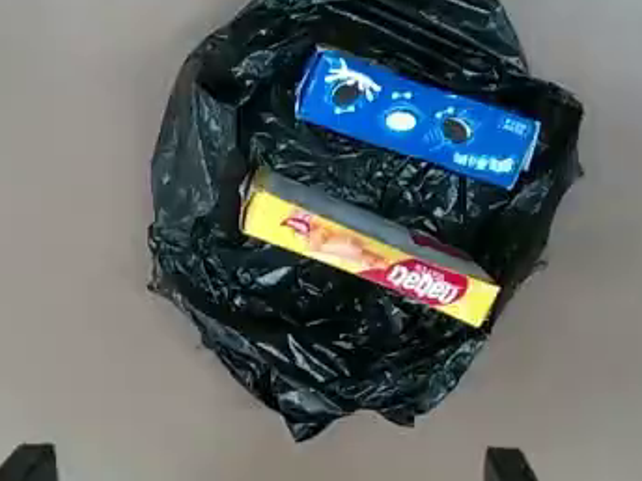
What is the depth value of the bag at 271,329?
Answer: roughly 23.6 inches
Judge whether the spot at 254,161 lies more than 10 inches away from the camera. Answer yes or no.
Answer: yes
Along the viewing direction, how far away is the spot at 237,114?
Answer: roughly 20.7 inches
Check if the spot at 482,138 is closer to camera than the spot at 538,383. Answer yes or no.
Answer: yes
